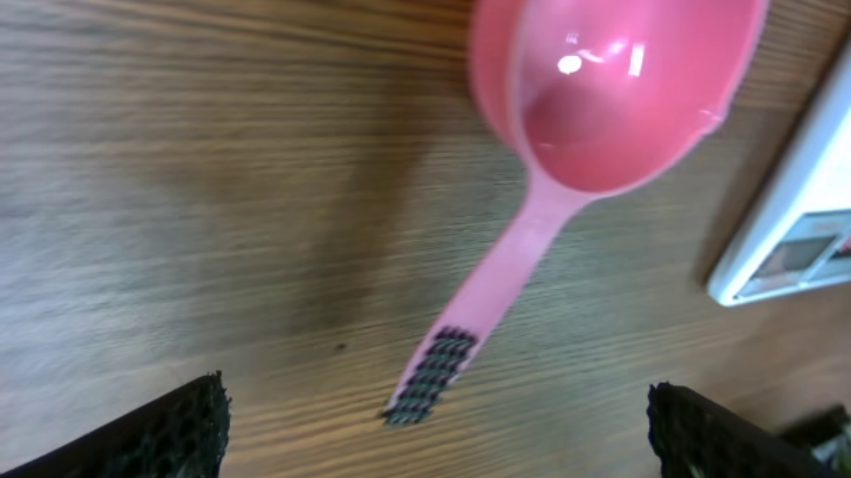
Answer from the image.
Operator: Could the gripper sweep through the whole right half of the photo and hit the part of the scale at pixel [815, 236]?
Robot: Yes
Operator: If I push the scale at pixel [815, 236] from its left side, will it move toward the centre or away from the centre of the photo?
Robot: Away from the centre
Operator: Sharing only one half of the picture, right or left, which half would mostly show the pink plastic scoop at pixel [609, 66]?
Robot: Right
